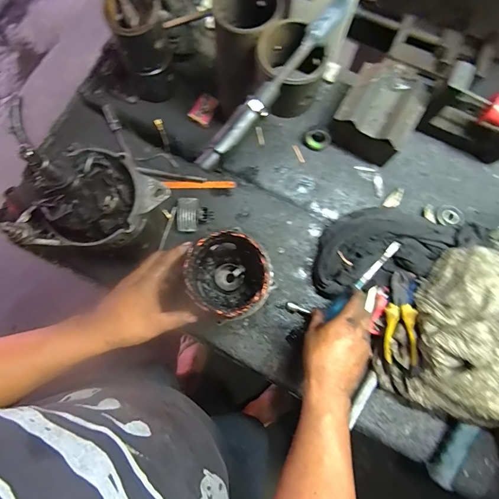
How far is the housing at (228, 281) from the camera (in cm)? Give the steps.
Edge pixels: (228, 230), (228, 320)
Real size parallel to the image plane ~ 14.2 cm
Apparent size = 320 - 230 = 90 px
Focal length ~ 350 px
Distance = focal length * real size / apparent size = 350 * 14.2 / 90 = 55.2 cm
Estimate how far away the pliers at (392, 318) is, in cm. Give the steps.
Edge pixels: (410, 273), (410, 366)
Real size parallel to the image plane ~ 14.6 cm
Apparent size = 366 - 273 = 93 px
Distance = focal length * real size / apparent size = 350 * 14.6 / 93 = 54.9 cm
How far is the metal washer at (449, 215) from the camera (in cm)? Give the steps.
Edge pixels: (436, 215), (463, 215)
Real size parallel to the image plane ~ 4.8 cm
Apparent size = 463 - 436 = 27 px
Distance = focal length * real size / apparent size = 350 * 4.8 / 27 = 62.2 cm
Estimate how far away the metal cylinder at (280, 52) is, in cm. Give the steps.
Edge pixels: (289, 19), (289, 118)
Real size parallel to the image plane ~ 12.6 cm
Apparent size = 118 - 19 = 99 px
Distance = focal length * real size / apparent size = 350 * 12.6 / 99 = 44.5 cm
